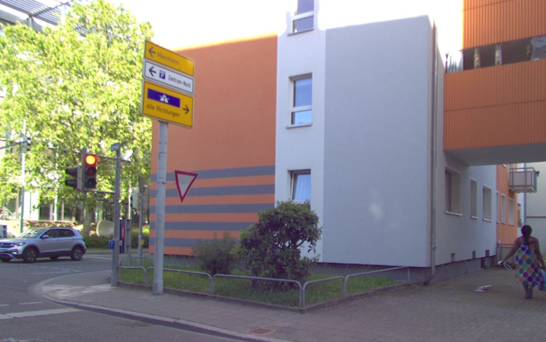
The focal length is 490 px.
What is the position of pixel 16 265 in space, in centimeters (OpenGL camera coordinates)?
(-1051, -380, -1995)

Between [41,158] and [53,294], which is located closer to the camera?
[53,294]

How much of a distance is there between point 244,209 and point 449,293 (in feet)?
22.1

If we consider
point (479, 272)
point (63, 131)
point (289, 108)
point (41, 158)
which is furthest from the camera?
point (63, 131)

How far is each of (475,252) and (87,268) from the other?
14996 millimetres

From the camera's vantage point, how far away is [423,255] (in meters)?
12.2

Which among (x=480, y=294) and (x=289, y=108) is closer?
(x=480, y=294)

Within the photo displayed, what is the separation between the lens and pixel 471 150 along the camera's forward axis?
553 inches

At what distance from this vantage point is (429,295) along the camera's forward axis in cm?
1057

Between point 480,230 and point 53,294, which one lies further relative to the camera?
point 480,230

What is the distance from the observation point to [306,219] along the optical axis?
1012 centimetres

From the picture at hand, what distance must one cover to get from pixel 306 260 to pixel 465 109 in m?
6.85

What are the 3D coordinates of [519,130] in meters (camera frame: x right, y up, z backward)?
(6.44, 1.02, -12.88)

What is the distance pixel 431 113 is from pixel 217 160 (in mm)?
6869

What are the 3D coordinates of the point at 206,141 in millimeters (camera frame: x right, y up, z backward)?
(-2218, 951, -16562)

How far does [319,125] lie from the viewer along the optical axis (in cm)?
1427

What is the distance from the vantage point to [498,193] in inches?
883

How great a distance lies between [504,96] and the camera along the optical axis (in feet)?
43.2

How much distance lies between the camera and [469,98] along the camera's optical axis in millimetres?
13689

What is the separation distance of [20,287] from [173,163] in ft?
21.0

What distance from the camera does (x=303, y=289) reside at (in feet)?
32.8

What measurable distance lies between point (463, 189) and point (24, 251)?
58.4 feet

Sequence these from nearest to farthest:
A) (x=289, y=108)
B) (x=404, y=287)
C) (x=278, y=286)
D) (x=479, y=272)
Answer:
(x=278, y=286) → (x=404, y=287) → (x=289, y=108) → (x=479, y=272)
